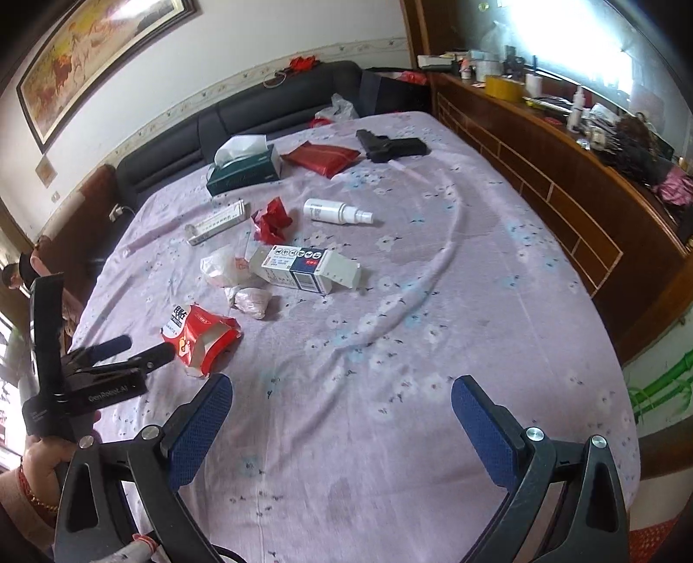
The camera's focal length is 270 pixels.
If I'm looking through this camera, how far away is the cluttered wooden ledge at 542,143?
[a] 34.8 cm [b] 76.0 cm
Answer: a
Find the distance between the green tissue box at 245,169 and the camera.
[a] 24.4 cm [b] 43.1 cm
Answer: b
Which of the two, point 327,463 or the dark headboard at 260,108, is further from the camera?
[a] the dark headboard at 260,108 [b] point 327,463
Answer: a
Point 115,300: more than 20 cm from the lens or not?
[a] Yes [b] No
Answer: a
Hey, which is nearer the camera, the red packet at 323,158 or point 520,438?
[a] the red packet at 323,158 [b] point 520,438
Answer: b
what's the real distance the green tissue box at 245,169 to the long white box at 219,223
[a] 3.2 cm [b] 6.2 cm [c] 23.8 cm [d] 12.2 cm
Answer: d
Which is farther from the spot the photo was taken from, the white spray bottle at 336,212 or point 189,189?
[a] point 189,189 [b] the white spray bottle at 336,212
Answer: a
